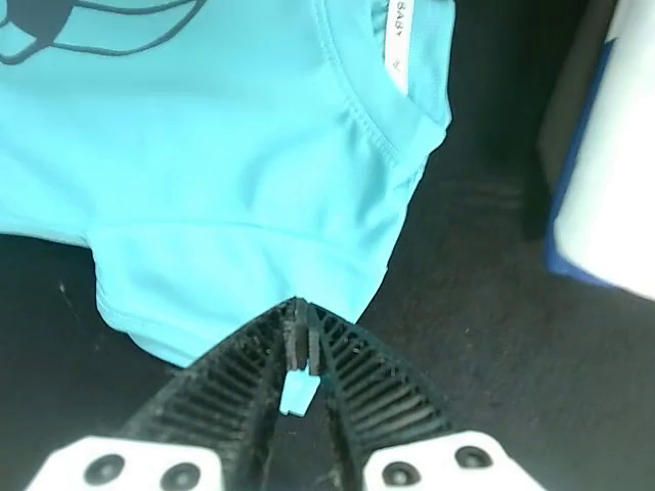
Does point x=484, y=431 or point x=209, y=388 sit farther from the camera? point x=484, y=431
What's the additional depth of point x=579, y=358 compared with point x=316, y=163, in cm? 4.3
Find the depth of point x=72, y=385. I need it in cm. 25.4
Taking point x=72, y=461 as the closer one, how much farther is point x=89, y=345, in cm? 17.7
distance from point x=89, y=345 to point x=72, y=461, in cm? 20.1
